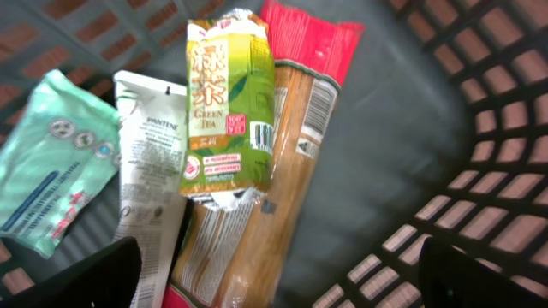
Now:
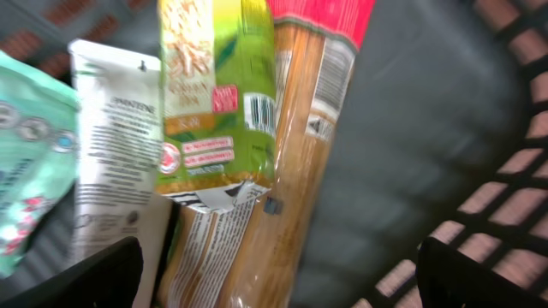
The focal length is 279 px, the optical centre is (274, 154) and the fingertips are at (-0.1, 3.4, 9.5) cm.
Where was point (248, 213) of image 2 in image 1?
[248, 212]
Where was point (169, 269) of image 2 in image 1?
[183, 255]
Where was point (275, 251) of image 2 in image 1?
[268, 243]
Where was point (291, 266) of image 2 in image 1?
[280, 255]
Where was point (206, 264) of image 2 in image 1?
[214, 251]
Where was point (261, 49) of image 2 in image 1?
[264, 87]
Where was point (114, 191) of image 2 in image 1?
[147, 190]
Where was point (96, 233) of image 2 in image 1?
[132, 222]
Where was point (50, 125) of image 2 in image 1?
[96, 136]
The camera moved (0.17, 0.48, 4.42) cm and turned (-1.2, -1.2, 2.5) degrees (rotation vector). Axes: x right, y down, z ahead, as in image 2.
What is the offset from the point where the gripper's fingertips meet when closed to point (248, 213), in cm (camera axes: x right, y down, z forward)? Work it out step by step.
Match in image 1: (248, 212)
Lens distortion: small
Corrected for the turn = (248, 212) rotated by (1.2, 1.2, -2.5) degrees = (256, 207)
Parallax in x = 256 - 248 = 8 px, too small to triangulate
Depth ≈ 15.0 cm
Right of the camera = (x - centre x) * depth / focal length = (248 - 274) * 15.0 / 279 = -1.4 cm
Down from the camera = (y - centre y) * depth / focal length = (213 - 154) * 15.0 / 279 = 3.2 cm
Offset = (right, down, depth) - fingertips = (-1.4, 3.2, 15.0) - (-0.1, 3.4, 9.5) = (-1.3, -0.2, 5.5) cm
Would the fingertips close on that exact spot? no
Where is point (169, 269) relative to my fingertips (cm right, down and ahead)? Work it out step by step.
Match in image 1: (183, 255)
Lens distortion: small
Corrected for the turn = (183, 255) rotated by (1.2, 1.2, -2.5) degrees = (194, 252)
Parallax in x = 194 - 169 = 25 px
Pixels from centre = 194 - 274 = -80 px
Depth = (focal length * move right - pixels from centre * move ahead) / parallax = (279 * 0.17 - (-80) * 4.42) / 25 = (47.43 - (-353.6)) / 25 = 401.03 / 25 = 16.0 cm
Right of the camera = (x - centre x) * depth / focal length = (169 - 274) * 16.0 / 279 = -6.0 cm
Down from the camera = (y - centre y) * depth / focal length = (269 - 154) * 16.0 / 279 = 6.6 cm
Offset = (right, down, depth) - fingertips = (-6.0, 6.6, 16.0) - (-0.1, 3.4, 9.5) = (-5.9, 3.2, 6.5) cm
Would the fingertips close on that exact spot? no
